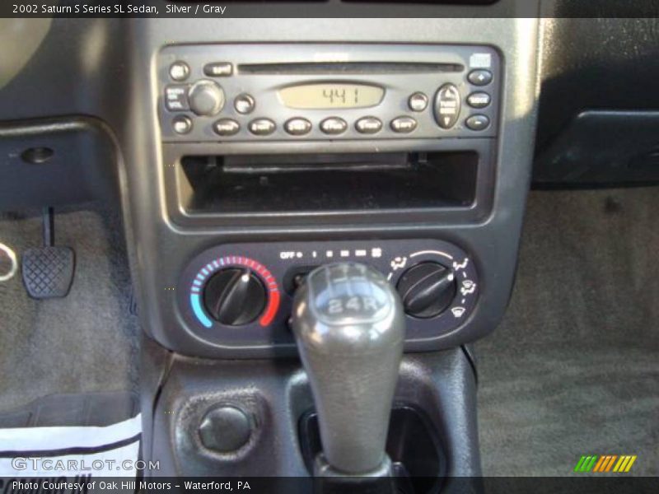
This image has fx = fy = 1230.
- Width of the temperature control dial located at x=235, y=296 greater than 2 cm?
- Yes
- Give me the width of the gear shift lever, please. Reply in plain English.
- Roughly 4.6 cm.
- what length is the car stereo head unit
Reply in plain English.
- It comes to about 18.9 cm.
